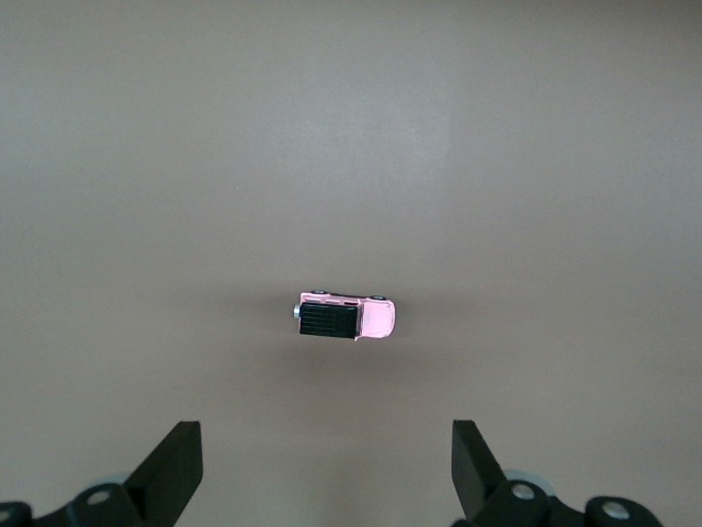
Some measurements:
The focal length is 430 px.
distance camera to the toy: 52.9 centimeters
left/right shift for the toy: Left 2.7 centimeters
